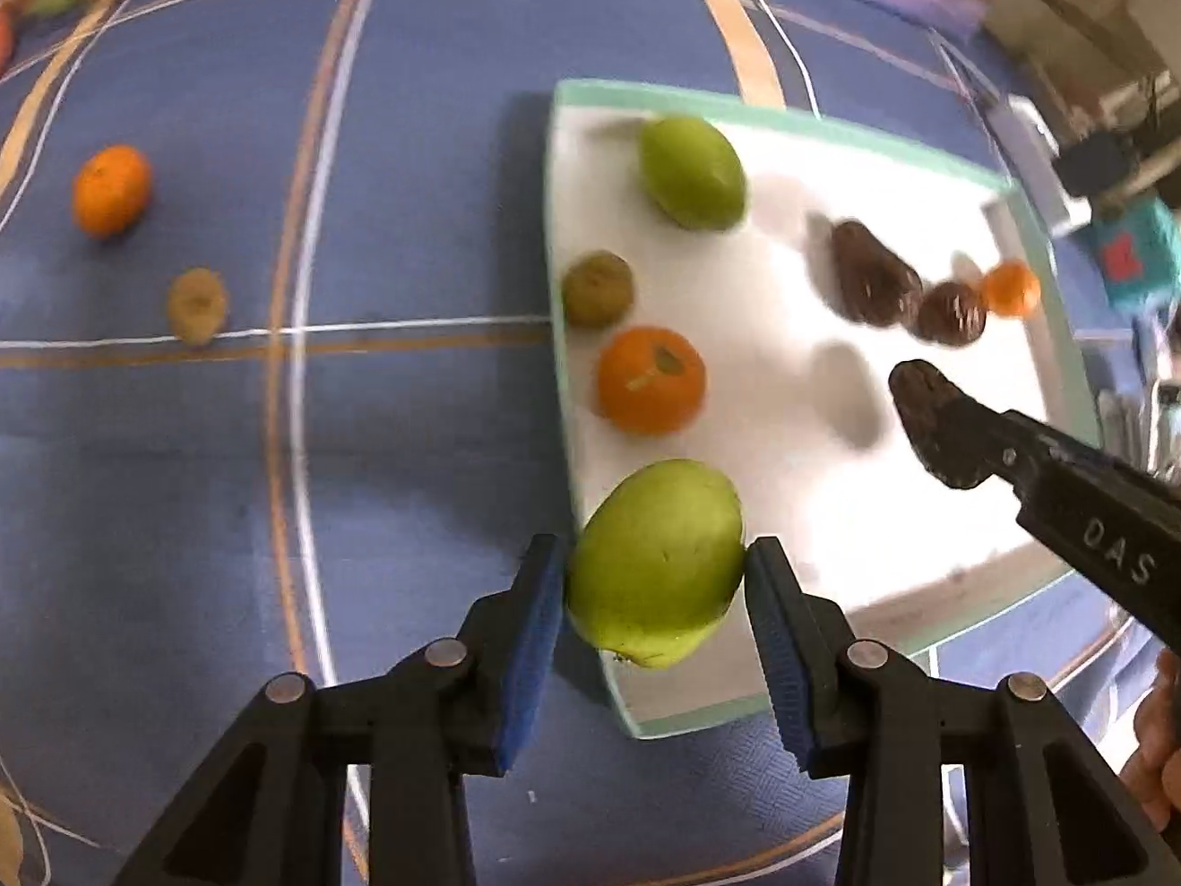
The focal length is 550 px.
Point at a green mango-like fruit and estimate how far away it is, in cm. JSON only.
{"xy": [654, 536], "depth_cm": 10.8}
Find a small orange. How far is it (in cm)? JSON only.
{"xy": [1010, 291], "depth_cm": 24.5}
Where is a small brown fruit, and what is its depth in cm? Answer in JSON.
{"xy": [197, 307], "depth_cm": 13.9}
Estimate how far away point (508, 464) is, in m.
0.177
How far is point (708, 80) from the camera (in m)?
0.241
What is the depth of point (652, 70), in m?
0.234
